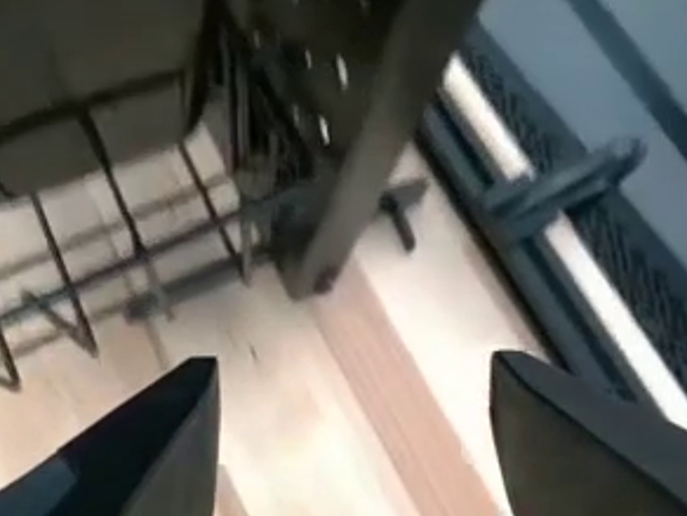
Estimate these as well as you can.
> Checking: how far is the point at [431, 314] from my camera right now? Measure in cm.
32.2 cm
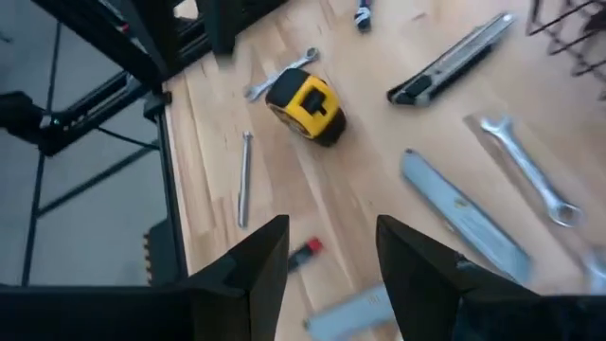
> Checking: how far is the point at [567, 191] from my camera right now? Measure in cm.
25.9 cm
